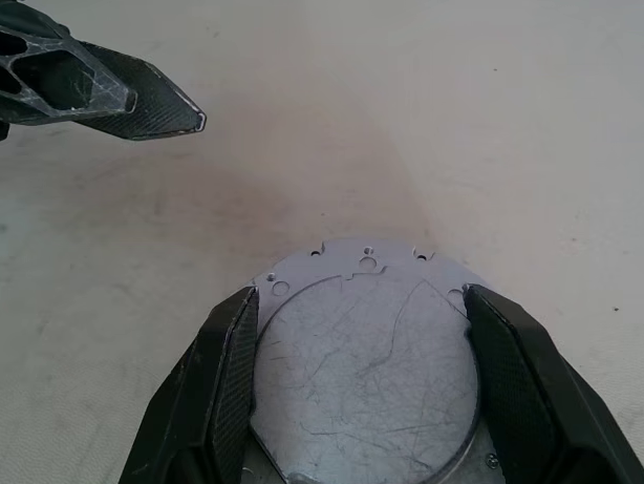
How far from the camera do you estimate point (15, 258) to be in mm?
144

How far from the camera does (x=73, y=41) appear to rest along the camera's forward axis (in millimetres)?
89

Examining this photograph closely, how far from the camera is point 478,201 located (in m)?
0.144

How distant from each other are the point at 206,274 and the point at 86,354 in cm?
4.2

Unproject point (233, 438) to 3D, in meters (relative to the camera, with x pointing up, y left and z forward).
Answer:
(-0.035, 0.016, 0.074)

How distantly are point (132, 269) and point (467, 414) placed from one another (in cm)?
11.0

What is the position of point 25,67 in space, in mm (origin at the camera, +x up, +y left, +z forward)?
(40, 69, 93)

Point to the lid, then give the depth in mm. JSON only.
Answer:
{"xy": [368, 377], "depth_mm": 90}

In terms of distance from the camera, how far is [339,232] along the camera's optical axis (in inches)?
5.55

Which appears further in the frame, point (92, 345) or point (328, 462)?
point (92, 345)

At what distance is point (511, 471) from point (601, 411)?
0.77 inches

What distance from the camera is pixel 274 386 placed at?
93mm

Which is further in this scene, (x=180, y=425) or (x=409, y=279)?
(x=409, y=279)

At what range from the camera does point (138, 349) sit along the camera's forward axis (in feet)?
0.398

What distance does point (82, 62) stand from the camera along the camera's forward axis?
0.292ft

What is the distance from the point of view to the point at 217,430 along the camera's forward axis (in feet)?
0.220

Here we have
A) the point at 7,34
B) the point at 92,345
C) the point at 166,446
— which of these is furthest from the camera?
the point at 92,345

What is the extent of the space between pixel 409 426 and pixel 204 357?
1.71 inches
